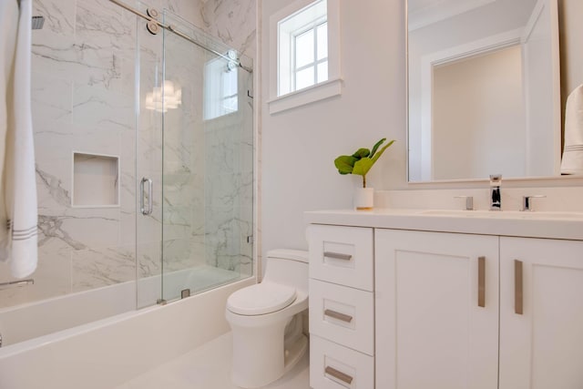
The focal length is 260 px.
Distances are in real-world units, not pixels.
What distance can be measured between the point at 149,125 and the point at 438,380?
2.40m

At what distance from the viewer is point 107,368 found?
133cm

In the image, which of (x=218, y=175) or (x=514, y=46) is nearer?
(x=514, y=46)

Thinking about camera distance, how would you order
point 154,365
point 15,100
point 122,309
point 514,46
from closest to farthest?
point 15,100, point 514,46, point 154,365, point 122,309

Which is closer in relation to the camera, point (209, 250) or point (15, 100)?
point (15, 100)

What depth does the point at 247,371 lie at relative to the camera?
136 centimetres

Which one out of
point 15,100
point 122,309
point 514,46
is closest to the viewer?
point 15,100

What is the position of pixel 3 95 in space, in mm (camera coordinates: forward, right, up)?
(670, -737, 254)

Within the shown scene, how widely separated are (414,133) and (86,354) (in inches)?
78.2

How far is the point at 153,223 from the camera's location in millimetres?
2191

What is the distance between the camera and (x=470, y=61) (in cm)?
129

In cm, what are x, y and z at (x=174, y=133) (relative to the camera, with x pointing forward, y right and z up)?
(204, -91, 47)

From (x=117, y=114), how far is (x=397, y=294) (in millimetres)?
2254

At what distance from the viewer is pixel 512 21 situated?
1.19 m

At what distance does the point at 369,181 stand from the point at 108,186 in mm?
1919

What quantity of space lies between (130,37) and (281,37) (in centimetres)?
120

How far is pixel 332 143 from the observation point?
5.59ft

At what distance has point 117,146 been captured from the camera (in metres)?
2.02

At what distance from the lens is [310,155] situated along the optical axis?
181cm

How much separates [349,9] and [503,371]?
6.28ft

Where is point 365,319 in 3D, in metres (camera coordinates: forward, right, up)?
(1.03, 0.29, -0.49)

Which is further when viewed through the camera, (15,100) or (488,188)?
(488,188)

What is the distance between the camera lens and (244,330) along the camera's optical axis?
1.34 m
